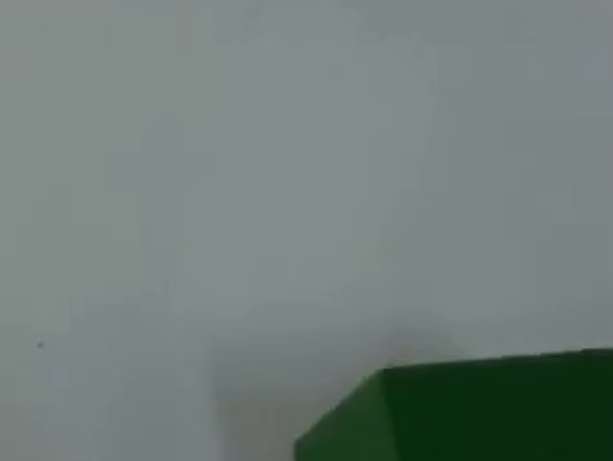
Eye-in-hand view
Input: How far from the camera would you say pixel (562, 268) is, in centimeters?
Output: 31.8 cm or so.
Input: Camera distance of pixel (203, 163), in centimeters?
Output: It's 30.3 cm away.
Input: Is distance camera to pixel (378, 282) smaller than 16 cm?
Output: no
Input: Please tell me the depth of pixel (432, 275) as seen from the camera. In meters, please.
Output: Somewhere near 0.307 m.
